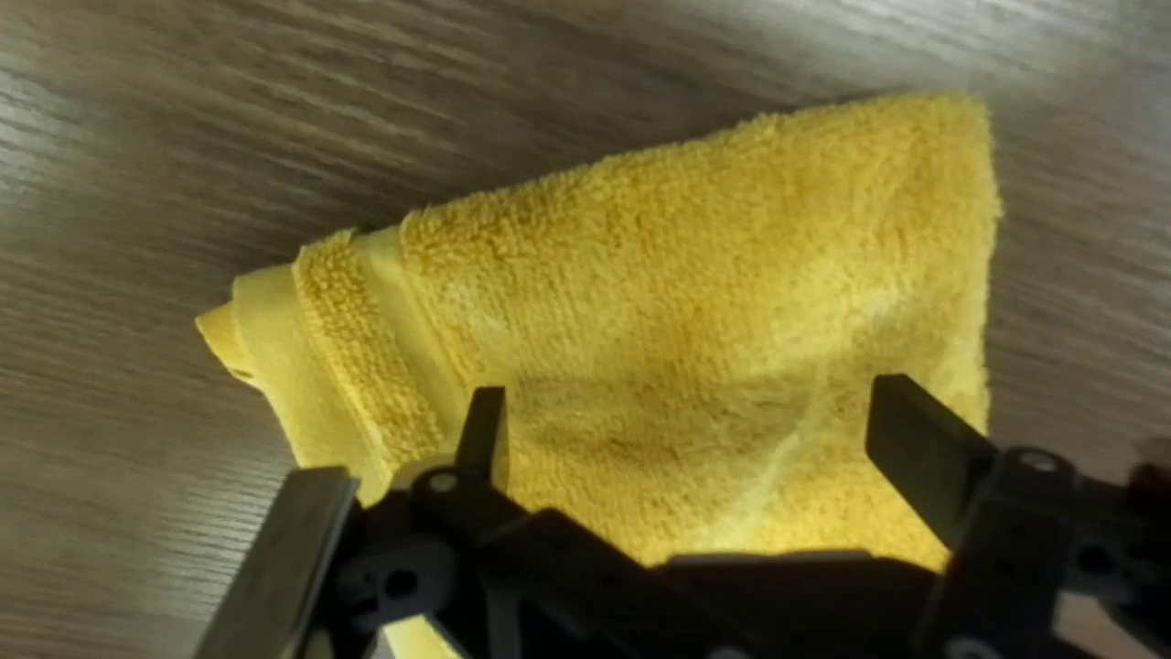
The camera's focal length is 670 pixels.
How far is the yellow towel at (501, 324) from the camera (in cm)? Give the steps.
Physical size ≈ 18.7 cm
Opposite edges: (199, 322), (982, 329)
Apparent size = sqrt((982 - 199)^2 + (329 - 322)^2) = 783 px
Depth = focal length * physical size / apparent size = 670 * 18.7 / 783 = 16.0 cm
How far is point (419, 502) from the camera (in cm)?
10.8
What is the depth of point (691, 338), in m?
0.160
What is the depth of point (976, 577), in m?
0.081
